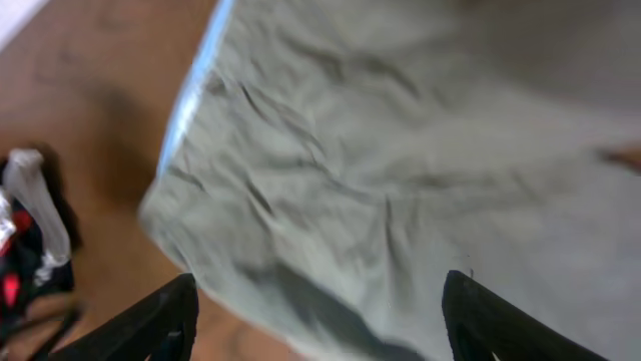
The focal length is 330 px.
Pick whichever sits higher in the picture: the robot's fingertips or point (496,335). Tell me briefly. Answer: The robot's fingertips are higher in the picture.
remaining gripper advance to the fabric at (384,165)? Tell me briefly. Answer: Approx. 20.1 cm.
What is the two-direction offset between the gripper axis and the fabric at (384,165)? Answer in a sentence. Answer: It's 5.9 cm to the right and 4.0 cm down.
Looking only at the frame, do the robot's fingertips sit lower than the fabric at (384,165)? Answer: Yes.
